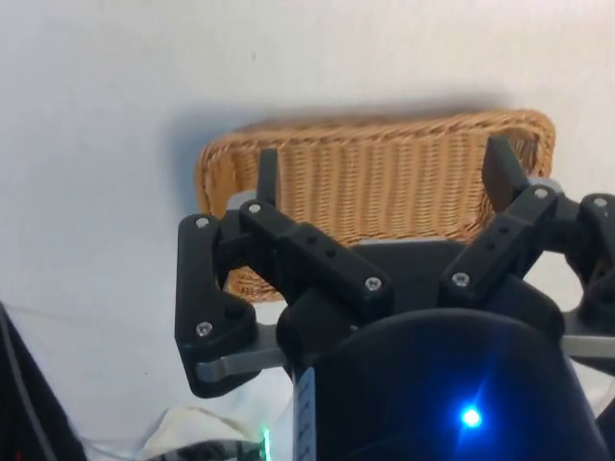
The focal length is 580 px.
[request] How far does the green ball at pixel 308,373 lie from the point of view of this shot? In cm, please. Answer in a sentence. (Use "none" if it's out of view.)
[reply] none
